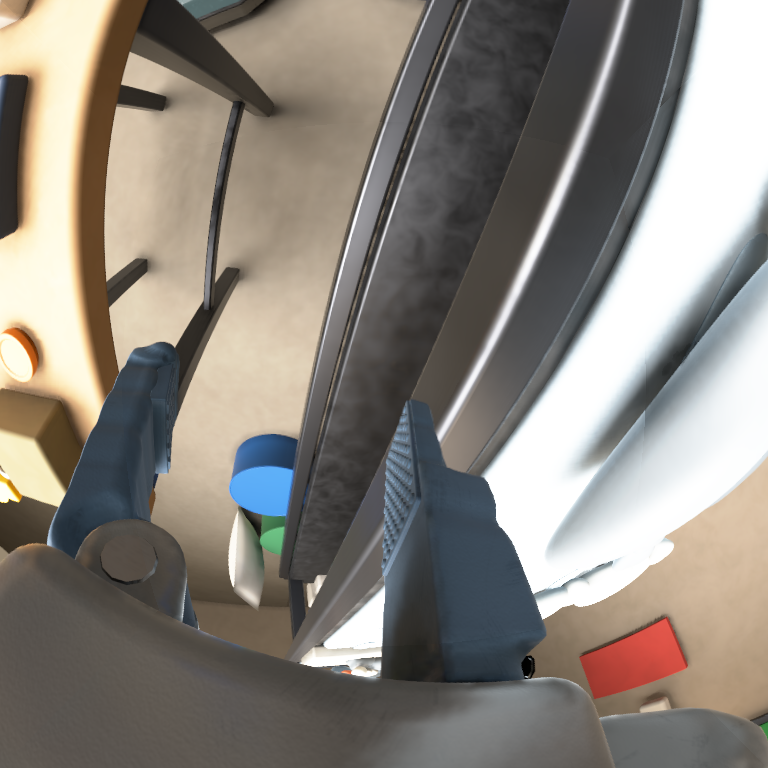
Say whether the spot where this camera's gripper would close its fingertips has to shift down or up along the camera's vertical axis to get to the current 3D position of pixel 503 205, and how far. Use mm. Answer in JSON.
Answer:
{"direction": "up", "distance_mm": 107}

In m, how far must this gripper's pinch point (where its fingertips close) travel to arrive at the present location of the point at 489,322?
0.066

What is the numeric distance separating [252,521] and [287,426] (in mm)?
945

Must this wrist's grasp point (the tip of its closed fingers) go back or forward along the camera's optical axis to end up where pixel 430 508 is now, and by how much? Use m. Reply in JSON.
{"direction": "back", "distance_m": 0.074}

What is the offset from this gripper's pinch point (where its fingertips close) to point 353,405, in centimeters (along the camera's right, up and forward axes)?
(-8.9, -4.0, 77.9)

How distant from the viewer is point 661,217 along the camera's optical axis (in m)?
0.132

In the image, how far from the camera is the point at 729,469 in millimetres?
114

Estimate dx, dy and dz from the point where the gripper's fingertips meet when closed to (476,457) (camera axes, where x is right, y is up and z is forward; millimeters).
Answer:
(54, -27, 60)

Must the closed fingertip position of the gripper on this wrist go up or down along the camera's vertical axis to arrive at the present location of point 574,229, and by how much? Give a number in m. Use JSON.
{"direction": "up", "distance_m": 0.086}

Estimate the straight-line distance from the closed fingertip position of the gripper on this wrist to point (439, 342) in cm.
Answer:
7.1

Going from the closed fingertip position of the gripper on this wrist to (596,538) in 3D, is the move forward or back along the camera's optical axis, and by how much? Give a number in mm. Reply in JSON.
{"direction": "forward", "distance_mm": 33}

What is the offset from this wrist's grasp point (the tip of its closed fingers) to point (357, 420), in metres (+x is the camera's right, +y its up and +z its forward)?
(-0.082, -0.086, 0.819)

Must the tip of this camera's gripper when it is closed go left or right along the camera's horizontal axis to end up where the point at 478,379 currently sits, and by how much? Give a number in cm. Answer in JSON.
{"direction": "right", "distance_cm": 4.2}

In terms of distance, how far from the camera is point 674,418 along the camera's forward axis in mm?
148

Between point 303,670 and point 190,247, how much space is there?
45.52 inches

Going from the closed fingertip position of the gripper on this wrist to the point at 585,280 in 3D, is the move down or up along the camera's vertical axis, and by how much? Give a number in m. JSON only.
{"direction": "up", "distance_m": 0.070}

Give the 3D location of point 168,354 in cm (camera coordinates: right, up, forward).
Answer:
(-8.0, 1.1, 10.6)

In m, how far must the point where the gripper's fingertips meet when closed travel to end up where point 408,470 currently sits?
0.050

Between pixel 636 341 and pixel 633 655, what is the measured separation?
3.442 m

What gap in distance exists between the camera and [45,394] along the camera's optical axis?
8.09 inches
